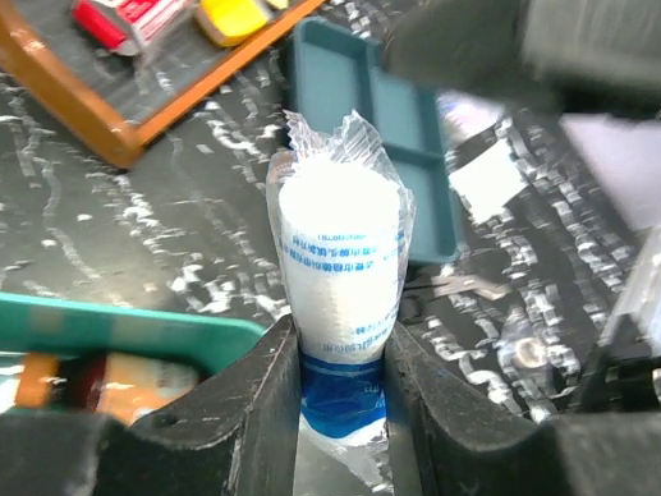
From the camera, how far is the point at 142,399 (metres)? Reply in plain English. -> The image puts the point at 142,399 at a depth of 0.270 m.
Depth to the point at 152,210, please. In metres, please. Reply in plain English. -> From where the picture was taken, the point at 152,210 is about 0.352 m away.
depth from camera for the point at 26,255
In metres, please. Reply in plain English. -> In this image, the depth of the point at 26,255 is roughly 0.304 m.
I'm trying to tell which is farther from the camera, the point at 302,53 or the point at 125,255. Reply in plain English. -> Of the point at 302,53 and the point at 125,255, the more remote from the camera is the point at 302,53.
